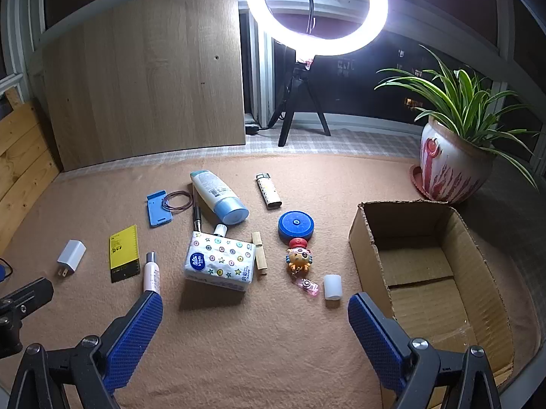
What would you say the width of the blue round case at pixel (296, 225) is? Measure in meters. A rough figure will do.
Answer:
0.05 meters
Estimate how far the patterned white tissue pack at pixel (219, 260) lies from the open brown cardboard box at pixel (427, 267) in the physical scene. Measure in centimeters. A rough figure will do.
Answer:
28 centimeters
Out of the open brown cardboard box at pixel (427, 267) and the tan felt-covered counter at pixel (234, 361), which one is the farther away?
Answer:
the open brown cardboard box
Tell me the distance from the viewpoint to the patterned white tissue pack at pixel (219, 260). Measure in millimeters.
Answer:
249 millimeters
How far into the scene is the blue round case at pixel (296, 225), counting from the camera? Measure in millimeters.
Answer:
310 millimeters
